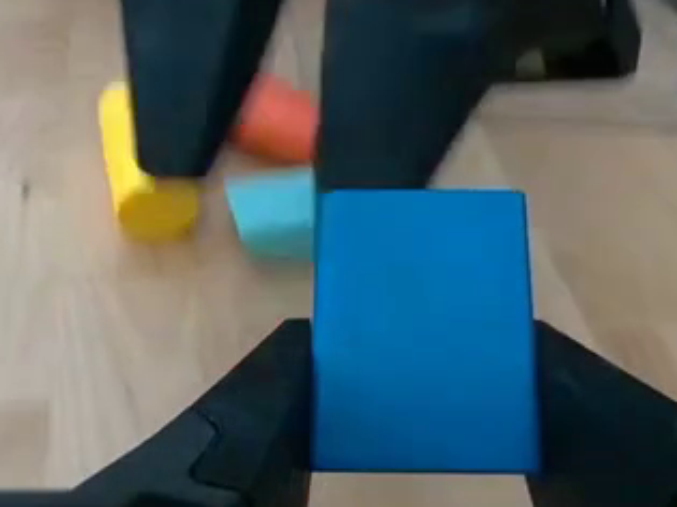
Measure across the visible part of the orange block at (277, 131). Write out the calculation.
Real span: about 3.0 cm
Opposite edges: (268, 159), (291, 88)
Apparent span = sqrt((291 - 268)^2 + (159 - 88)^2) = 75 px
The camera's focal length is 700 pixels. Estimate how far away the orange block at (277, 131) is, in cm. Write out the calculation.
Distance = focal length * real span / apparent span = 700 * 3.0 / 75 = 28.0 cm
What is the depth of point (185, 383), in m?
0.22
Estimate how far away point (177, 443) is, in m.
0.07
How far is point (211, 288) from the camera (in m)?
0.24
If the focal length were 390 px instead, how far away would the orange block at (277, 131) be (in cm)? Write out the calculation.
Distance = focal length * real span / apparent span = 390 * 3.0 / 75 = 15.6 cm
